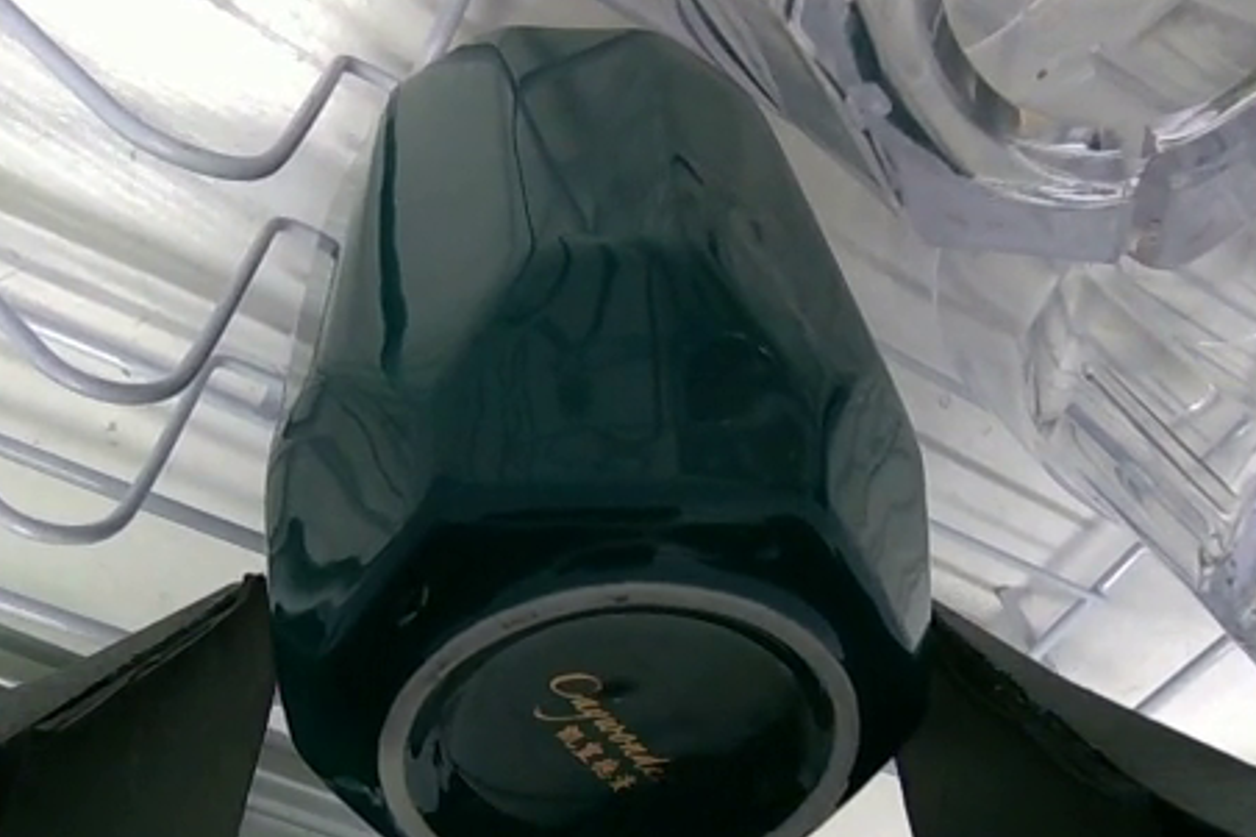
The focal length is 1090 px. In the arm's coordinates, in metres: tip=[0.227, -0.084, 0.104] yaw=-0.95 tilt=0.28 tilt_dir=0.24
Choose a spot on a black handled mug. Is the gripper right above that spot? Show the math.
Black handled mug: pixel (598, 504)
Going straight down, the gripper lands at: (578, 611)
Error right in the picture ≈ 0.000 m
Error up in the picture ≈ 0.047 m
Picture right, in the arm's axes = (cos(yaw), sin(yaw)) = (cos(-0.95), sin(-0.95)) = (0.582, -0.813)
Picture up, in the arm's axes = (-sin(yaw), cos(yaw)) = (0.813, 0.582)
Move = error right · picture right + error up · picture up = 0.000 · (0.582, -0.813) + 0.047 · (0.813, 0.582) = (0.038, 0.027) m
New position = tip + move = (0.227, -0.084) + (0.038, 0.027) = (0.265, -0.057) m
Length of the move = √(0.038² + 0.027²) = 0.047 m
Lined up (within 0.02 m)? 0.047 ≥ 0.02, so no
